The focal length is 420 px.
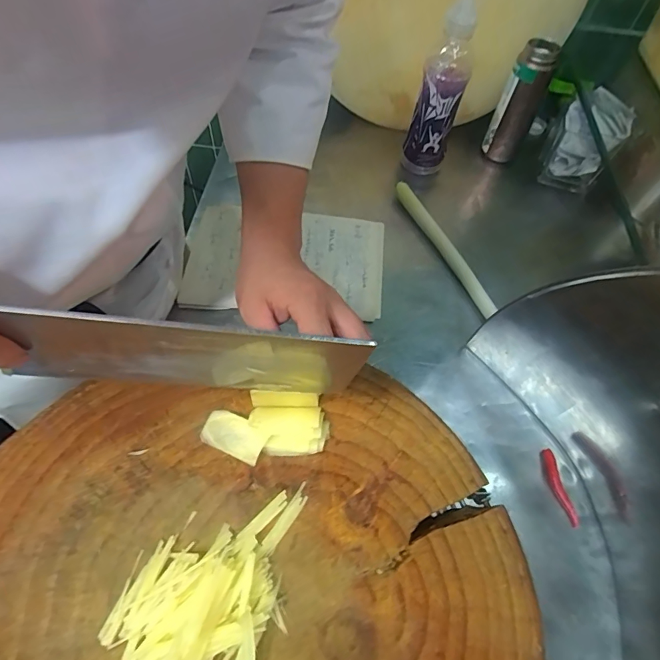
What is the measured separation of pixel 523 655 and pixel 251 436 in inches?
9.10

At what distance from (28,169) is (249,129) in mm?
172

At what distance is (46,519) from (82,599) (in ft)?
0.198

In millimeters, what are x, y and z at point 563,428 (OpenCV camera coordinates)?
(255, 107, 463)

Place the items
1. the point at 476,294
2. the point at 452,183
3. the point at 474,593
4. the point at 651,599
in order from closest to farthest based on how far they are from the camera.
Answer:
the point at 474,593, the point at 651,599, the point at 476,294, the point at 452,183

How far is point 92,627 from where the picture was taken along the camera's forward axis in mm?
270

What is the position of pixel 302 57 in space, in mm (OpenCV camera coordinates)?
(-22, -219, 343)

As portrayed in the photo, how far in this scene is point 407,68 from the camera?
2.181 ft

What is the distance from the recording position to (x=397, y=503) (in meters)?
0.315

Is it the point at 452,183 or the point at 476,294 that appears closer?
the point at 476,294

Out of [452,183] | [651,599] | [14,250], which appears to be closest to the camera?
[14,250]

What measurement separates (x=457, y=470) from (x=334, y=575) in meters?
0.119

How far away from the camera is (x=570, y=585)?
0.401 meters

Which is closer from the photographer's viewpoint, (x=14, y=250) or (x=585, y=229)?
(x=14, y=250)

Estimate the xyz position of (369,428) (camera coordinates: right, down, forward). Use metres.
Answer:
(0.032, 0.080, 0.345)

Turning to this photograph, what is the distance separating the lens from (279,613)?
277mm

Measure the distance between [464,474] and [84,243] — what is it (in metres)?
0.314

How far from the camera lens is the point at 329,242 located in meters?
0.592

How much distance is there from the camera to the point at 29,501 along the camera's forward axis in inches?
11.87

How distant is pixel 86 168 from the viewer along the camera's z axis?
0.829ft

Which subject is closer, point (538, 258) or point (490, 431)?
point (490, 431)

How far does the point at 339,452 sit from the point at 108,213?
9.19 inches

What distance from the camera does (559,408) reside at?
460mm
